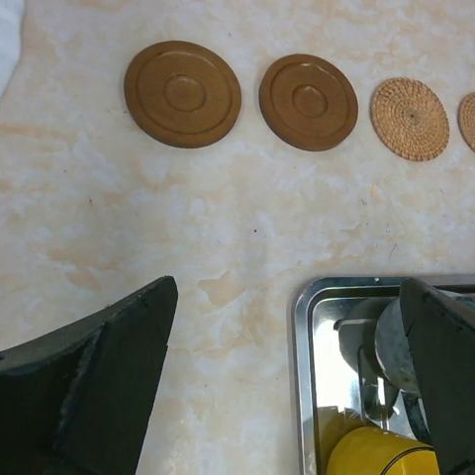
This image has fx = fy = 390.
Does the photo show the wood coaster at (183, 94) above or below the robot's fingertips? above
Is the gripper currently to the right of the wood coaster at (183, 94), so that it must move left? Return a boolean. true
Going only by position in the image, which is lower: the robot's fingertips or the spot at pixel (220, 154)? the robot's fingertips
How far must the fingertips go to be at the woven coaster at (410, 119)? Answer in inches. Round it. approximately 15 inches
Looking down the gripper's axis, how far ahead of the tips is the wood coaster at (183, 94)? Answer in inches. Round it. approximately 10 inches
